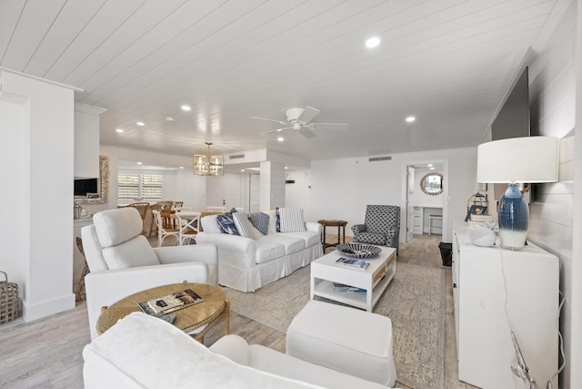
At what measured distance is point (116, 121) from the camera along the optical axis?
3930mm

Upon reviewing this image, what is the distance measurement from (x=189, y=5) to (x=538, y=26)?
2268 millimetres

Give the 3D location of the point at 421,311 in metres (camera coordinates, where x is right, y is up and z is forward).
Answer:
(1.37, -1.23, 2.58)

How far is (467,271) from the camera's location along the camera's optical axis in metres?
1.61

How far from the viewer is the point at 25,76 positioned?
2396 mm

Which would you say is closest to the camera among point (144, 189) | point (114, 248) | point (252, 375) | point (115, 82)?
point (252, 375)

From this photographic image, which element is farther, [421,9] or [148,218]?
[148,218]

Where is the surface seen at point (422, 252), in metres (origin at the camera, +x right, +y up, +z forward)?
(2.81, -1.24, 5.23)

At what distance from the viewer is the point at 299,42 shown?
184cm

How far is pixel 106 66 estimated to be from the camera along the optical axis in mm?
2273

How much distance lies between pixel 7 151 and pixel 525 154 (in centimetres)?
456

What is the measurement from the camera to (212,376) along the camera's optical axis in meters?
0.50

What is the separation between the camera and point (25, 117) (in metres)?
2.48

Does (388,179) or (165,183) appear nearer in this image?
(388,179)

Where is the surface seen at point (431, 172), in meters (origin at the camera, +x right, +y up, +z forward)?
(4.37, 0.68, 7.62)

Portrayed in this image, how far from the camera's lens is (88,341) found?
2020 millimetres

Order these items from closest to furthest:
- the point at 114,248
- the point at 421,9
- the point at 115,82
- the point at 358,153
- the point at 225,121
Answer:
the point at 421,9 < the point at 114,248 < the point at 115,82 < the point at 225,121 < the point at 358,153

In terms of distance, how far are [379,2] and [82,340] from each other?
3308mm

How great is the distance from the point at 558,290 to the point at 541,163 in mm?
730

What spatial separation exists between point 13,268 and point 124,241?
5.65ft

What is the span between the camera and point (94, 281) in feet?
5.62

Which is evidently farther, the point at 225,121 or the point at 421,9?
the point at 225,121

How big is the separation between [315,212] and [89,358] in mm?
7626
